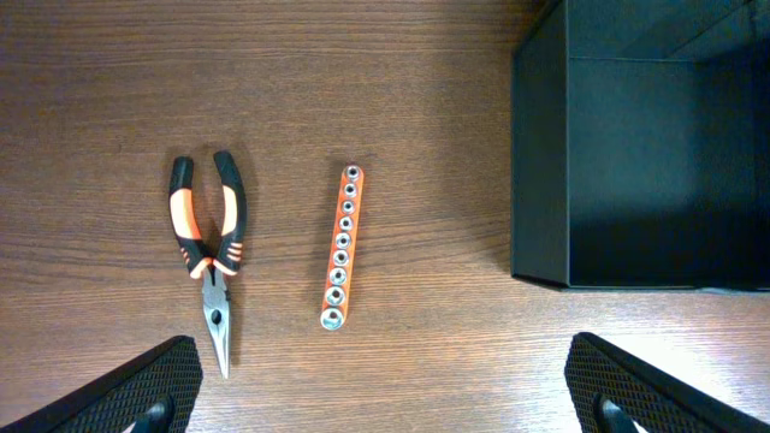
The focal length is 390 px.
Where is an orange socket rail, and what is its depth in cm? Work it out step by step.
Pixel: (351, 185)
Endpoints: (332, 330), (354, 165)
Size in pixels = sqrt((354 - 332)^2 + (330 - 165)^2) = 166 px
Physical size ≈ 12.1 cm
Depth = focal length * physical size / size in pixels = 390 * 12.1 / 166 = 28.4 cm
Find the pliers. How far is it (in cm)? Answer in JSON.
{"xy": [207, 266], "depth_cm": 28.2}
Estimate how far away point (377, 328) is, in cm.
29.8
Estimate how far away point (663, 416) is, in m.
0.064
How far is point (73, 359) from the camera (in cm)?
29.1
